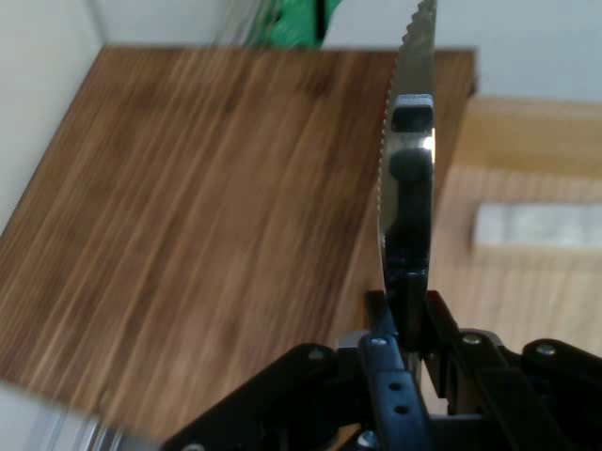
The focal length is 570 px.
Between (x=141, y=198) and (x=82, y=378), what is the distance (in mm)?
162

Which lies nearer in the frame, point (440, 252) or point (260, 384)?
point (260, 384)

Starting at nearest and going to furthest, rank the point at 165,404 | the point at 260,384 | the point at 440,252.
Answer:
the point at 260,384, the point at 165,404, the point at 440,252

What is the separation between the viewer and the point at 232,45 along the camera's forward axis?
0.82 metres

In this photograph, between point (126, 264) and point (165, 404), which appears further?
point (126, 264)

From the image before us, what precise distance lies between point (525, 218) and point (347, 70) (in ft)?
0.66

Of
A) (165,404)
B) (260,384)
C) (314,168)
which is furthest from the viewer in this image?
(314,168)

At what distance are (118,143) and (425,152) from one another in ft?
1.58

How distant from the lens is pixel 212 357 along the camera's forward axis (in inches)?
16.64

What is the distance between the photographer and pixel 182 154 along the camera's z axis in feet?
1.74

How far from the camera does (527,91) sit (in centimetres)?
59.1

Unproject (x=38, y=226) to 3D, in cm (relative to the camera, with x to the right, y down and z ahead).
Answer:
(-25.0, 0.2, 54.5)

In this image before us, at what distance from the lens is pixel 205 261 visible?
465 millimetres

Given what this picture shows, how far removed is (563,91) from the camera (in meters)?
0.58

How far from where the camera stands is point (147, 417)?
41.7 centimetres

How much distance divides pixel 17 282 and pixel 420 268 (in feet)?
1.54

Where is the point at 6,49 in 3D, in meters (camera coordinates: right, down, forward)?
(-0.266, -0.158, 0.516)

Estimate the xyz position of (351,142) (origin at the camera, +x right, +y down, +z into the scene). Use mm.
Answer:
(41, -68, 468)

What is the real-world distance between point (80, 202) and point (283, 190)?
20.6cm

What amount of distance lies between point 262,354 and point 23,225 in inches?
11.50

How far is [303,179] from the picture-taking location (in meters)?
0.47

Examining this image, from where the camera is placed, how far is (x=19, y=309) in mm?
504

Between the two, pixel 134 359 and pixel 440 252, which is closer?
pixel 134 359
